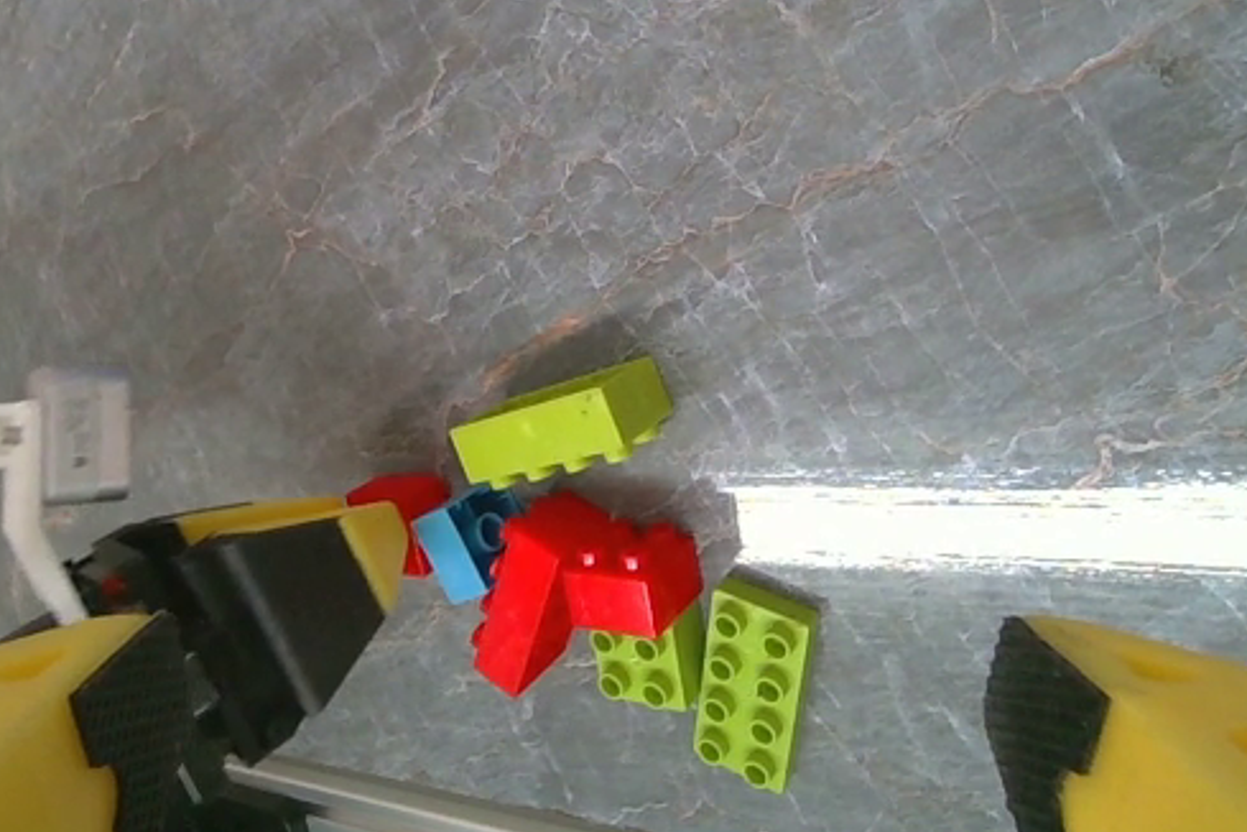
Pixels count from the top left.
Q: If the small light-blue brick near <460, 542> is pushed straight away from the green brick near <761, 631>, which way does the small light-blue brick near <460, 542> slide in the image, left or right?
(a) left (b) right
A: a
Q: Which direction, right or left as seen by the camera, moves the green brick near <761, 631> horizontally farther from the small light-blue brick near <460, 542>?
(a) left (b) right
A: b
